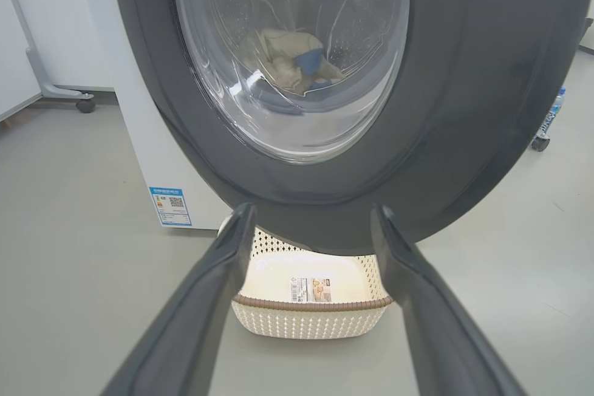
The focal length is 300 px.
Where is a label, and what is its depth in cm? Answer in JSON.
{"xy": [311, 288], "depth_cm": 56.6}
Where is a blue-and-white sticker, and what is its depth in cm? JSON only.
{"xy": [168, 196], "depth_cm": 59.1}
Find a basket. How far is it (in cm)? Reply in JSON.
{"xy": [279, 317], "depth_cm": 40.7}
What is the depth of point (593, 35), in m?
2.63
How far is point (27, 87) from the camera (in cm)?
103.4
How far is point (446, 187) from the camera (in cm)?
21.1
